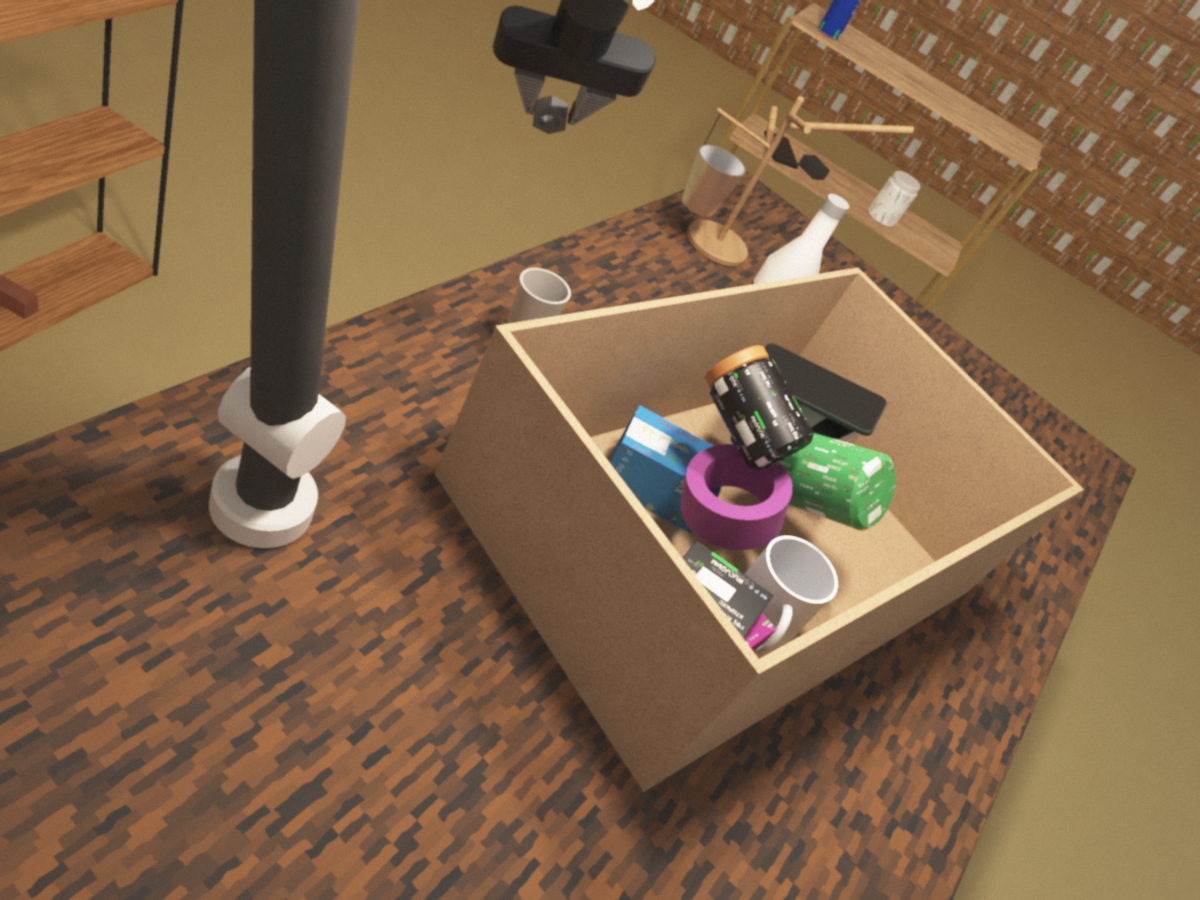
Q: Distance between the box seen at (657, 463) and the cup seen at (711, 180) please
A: 59.6 cm.
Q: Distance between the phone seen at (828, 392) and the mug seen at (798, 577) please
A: 22.4 cm.
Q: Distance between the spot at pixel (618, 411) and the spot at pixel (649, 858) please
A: 52.4 cm.
